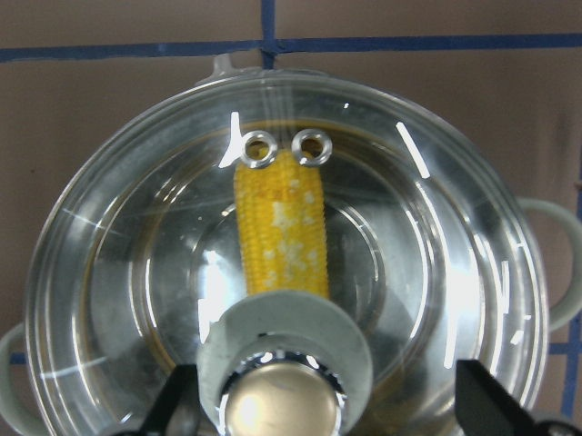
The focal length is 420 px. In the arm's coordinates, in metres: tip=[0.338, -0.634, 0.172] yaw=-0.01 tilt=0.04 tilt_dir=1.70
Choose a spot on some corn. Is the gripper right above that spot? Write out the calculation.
Corn: pixel (279, 195)
Spot straight below the gripper: (323, 370)
Offset right in the picture ≈ -0.018 m
Offset up in the picture ≈ 0.066 m
Picture right, in the arm's axes = (cos(yaw), sin(yaw)) = (cos(-0.01), sin(-0.01)) = (1.000, -0.010)
Picture up, in the arm's axes = (-sin(yaw), cos(yaw)) = (0.010, 1.000)
Move = offset right * picture right + offset up * picture up = -0.018 * (1.000, -0.010) + 0.066 * (0.010, 1.000) = (-0.017, 0.066) m
New position = tip + move = (0.338, -0.634) + (-0.017, 0.066) = (0.321, -0.568) m
Distance to move = sqrt((-0.017)^2 + 0.066^2) = 0.068 m
Lined up (within 0.02 m)? 0.068 >= 0.02, so no
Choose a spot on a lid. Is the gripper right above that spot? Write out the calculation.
Lid: pixel (433, 270)
Spot straight below the gripper: (323, 370)
Offset right in the picture ≈ 0.079 m
Offset up in the picture ≈ 0.014 m
Picture right, in the arm's axes = (cos(yaw), sin(yaw)) = (cos(-0.01), sin(-0.01)) = (1.000, -0.010)
Picture up, in the arm's axes = (-sin(yaw), cos(yaw)) = (0.010, 1.000)
Move = offset right * picture right + offset up * picture up = 0.079 * (1.000, -0.010) + 0.014 * (0.010, 1.000) = (0.079, 0.013) m
New position = tip + move = (0.338, -0.634) + (0.079, 0.013) = (0.417, -0.621) m
Distance to move = sqrt(0.079^2 + 0.013^2) = 0.080 m
Lined up (within 0.02 m)? 0.080 >= 0.02, so no
